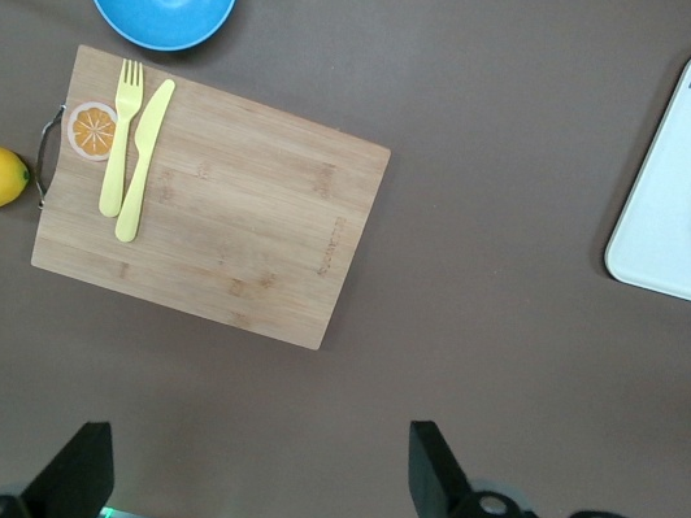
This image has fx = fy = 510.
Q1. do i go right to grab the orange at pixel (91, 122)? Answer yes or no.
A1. No

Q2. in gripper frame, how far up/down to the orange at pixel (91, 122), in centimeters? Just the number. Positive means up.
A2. 15.1

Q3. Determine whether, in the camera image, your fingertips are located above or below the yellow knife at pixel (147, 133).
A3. Below

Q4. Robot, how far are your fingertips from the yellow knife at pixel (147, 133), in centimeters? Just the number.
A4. 40.5

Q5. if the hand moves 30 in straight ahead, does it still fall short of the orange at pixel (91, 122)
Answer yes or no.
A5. No

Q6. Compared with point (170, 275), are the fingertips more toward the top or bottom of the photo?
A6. Bottom

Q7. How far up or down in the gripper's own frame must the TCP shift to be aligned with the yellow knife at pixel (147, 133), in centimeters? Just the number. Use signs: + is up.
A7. 14.1

